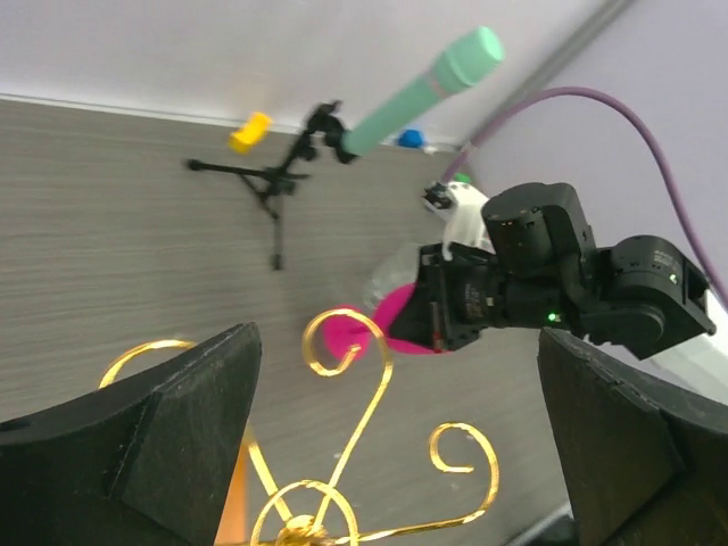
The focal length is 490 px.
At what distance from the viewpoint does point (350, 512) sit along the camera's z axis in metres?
0.59

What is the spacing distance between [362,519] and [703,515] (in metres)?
0.60

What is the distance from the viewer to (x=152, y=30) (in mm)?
616

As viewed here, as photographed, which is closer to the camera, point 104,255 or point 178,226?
point 104,255

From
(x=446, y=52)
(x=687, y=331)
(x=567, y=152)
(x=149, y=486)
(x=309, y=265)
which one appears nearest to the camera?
(x=149, y=486)

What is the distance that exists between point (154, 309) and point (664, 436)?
1.950 feet

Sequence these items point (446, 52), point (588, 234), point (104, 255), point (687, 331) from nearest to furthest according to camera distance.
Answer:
point (687, 331), point (588, 234), point (446, 52), point (104, 255)

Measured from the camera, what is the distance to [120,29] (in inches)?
23.69

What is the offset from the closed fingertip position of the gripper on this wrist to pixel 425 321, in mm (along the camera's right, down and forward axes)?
(53, 30, 339)

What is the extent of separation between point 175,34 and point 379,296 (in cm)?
43.2

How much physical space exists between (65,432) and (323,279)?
0.66 m

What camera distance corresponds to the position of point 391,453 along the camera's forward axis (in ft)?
2.15

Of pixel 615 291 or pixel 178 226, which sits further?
pixel 178 226

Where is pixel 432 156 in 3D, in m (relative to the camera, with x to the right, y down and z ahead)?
(0.146, -0.245, 1.025)

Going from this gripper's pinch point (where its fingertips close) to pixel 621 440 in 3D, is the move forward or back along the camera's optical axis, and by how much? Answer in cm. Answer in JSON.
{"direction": "back", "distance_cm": 6.1}

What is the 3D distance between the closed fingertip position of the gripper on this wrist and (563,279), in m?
0.25

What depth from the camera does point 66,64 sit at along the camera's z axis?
62.2 centimetres

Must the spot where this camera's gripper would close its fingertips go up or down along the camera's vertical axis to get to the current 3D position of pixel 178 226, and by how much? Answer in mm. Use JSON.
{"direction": "up", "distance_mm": 78}

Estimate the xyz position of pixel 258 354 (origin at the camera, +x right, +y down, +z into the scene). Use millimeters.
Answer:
(-32, 25, 155)

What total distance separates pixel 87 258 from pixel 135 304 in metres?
0.07

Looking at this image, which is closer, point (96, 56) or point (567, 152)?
point (96, 56)

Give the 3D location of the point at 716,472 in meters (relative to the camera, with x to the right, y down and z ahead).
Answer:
(0.046, 0.026, 0.060)

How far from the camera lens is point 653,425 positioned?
0.250ft

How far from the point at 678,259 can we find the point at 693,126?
0.53 metres

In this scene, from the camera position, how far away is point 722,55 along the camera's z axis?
0.70 m

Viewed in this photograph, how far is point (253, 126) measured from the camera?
77.0 cm

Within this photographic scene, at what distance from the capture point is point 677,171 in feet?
2.53
